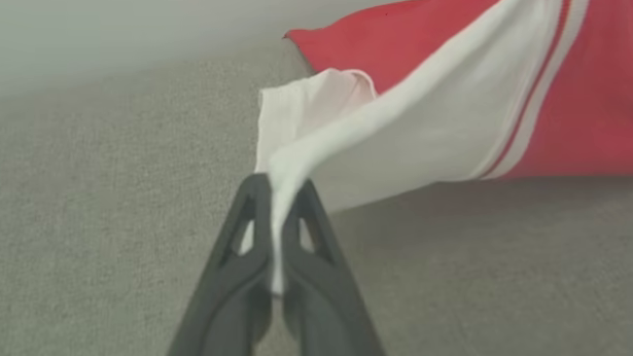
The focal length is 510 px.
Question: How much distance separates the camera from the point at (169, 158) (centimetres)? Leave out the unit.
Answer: 28.4

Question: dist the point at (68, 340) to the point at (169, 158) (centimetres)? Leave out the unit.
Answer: 10.9

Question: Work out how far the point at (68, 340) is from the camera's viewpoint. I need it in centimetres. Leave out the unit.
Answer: 21.3

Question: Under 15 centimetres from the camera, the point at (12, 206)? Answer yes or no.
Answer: No

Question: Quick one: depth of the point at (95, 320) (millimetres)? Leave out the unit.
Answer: 218

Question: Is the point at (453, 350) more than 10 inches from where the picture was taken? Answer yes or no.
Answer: No

